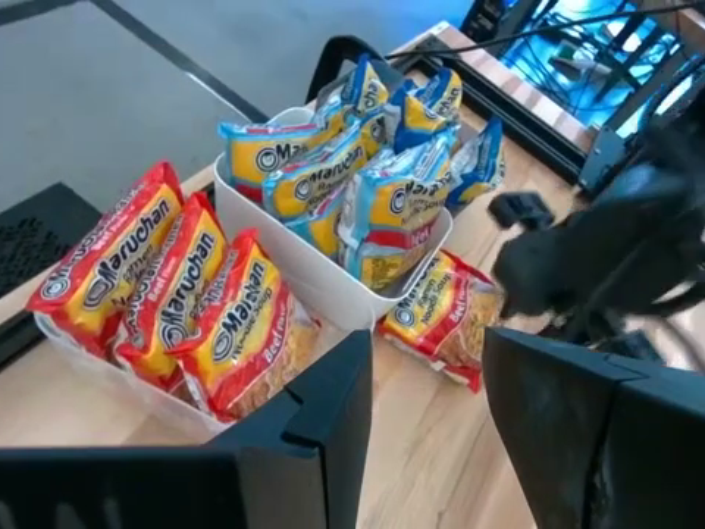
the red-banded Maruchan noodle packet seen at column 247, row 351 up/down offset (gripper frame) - Down by 11 cm.
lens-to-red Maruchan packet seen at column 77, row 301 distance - 27 cm.
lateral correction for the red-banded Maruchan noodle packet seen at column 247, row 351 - Left.
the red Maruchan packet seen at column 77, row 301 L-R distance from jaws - Left by 19 cm.
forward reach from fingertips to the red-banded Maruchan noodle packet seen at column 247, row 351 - 19 cm.
